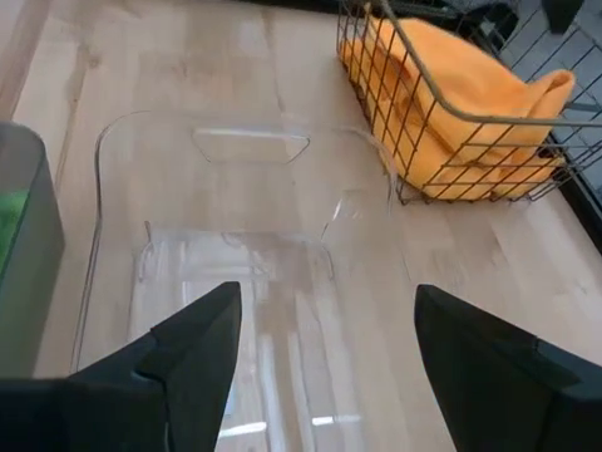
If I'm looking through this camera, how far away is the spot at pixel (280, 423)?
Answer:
24.8 centimeters.
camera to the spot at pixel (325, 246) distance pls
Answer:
About 33.2 centimeters from the camera.
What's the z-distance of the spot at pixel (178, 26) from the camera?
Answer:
Roughly 45.7 centimeters from the viewpoint.
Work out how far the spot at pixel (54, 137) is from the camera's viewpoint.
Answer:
I'd estimate 33.2 centimeters.
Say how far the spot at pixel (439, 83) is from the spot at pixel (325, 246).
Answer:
It's about 18.9 centimeters.
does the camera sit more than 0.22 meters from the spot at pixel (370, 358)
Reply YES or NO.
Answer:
YES
